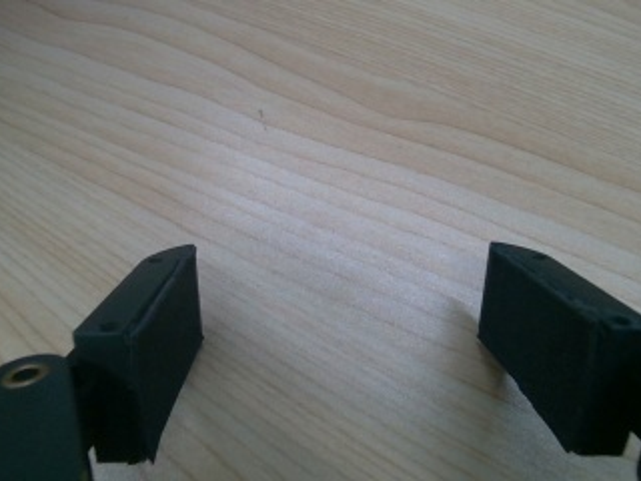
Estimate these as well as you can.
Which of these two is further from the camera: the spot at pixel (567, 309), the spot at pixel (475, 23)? the spot at pixel (475, 23)
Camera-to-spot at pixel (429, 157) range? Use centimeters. around 13.4 centimetres
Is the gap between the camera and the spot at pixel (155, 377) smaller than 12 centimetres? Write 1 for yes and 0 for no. 1
